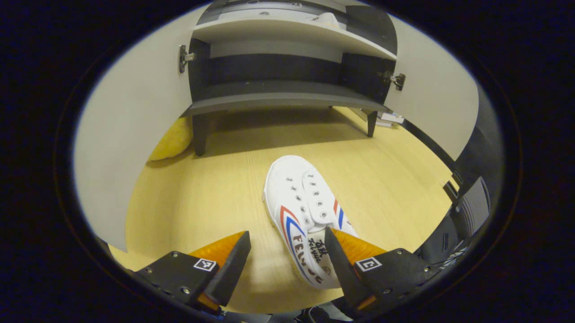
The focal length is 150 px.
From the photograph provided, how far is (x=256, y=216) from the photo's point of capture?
188 mm

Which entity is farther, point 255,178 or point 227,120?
point 227,120

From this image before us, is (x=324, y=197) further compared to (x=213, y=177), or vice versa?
(x=213, y=177)

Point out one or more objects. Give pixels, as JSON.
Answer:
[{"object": "shoe cabinet", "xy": [278, 85]}]

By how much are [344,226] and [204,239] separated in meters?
0.187

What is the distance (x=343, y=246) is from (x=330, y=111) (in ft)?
1.655

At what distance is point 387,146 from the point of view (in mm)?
351

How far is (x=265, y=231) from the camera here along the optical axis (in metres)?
0.173

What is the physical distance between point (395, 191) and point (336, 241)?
0.218 m

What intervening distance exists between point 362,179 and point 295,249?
19.9 centimetres

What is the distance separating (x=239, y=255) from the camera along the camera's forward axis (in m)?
0.097

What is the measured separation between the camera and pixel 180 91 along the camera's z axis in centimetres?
14.4

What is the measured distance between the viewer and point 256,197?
213 mm

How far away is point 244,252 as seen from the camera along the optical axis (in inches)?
4.38

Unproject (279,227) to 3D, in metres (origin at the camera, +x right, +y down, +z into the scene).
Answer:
(-0.009, 0.082, 0.145)

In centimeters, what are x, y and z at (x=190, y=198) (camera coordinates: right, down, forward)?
(-16.2, 6.8, 19.5)

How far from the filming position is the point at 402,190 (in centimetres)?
22.9

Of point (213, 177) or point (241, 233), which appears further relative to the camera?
point (213, 177)
